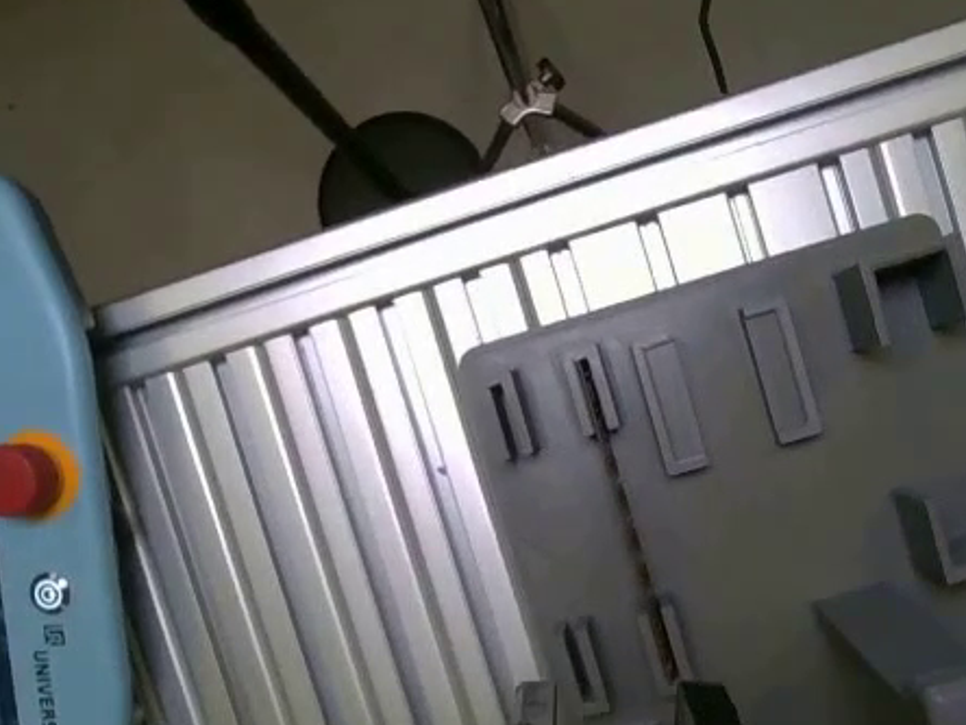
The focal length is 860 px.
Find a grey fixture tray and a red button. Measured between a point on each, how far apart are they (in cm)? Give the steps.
Grey fixture tray: at (836, 534), depth ≈ 35.9 cm
Red button: at (14, 480), depth ≈ 32.9 cm
Difference across the image ≈ 32.8 cm
Depth difference = 35.9 - 32.9 = 3.0 cm
Total distance = √(difference across the image² + depth difference²) = √(32.8² + 3.0²) = 32.9 cm
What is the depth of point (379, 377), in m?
0.377
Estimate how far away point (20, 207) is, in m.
0.341
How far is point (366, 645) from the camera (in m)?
0.384
